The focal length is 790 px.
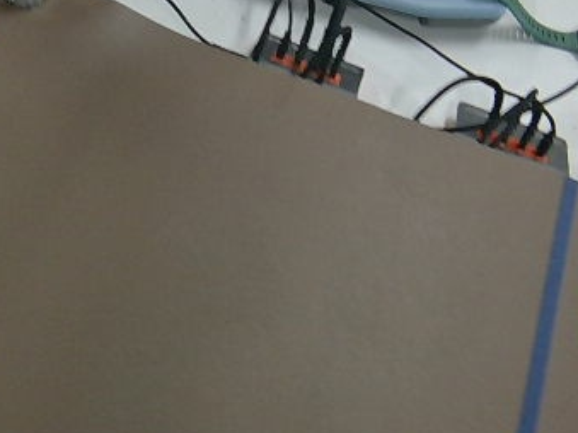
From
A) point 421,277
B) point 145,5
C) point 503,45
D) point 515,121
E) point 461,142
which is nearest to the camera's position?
point 421,277

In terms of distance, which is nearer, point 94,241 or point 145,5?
point 94,241

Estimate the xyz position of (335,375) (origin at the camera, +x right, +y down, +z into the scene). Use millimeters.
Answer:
(24, 86, 432)

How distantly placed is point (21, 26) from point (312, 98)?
7.78 inches

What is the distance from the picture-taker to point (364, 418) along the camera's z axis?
16.68 inches

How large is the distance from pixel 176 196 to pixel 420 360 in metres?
0.167

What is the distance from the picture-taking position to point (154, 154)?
1.559 ft

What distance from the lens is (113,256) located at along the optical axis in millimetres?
438

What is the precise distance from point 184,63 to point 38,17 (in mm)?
102

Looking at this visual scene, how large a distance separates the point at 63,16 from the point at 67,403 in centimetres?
25.8

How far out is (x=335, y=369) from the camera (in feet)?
1.424

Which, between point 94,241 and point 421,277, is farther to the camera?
point 421,277

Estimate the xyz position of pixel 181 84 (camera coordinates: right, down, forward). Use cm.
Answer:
(-7.0, -8.6, 50.4)

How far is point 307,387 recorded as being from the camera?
0.426 metres

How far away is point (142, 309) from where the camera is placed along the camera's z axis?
0.427 m

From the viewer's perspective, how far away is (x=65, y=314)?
0.417 meters

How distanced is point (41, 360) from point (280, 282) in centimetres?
13.7

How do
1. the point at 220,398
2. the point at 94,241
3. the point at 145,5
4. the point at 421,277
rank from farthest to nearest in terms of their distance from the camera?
the point at 145,5 → the point at 421,277 → the point at 94,241 → the point at 220,398

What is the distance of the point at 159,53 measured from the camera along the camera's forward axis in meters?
0.512

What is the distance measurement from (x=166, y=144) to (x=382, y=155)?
13.8 centimetres

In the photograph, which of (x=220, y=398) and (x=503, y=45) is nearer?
(x=220, y=398)

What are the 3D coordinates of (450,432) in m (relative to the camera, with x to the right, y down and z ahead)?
(0.085, 0.114, 0.430)

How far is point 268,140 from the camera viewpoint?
49.7cm
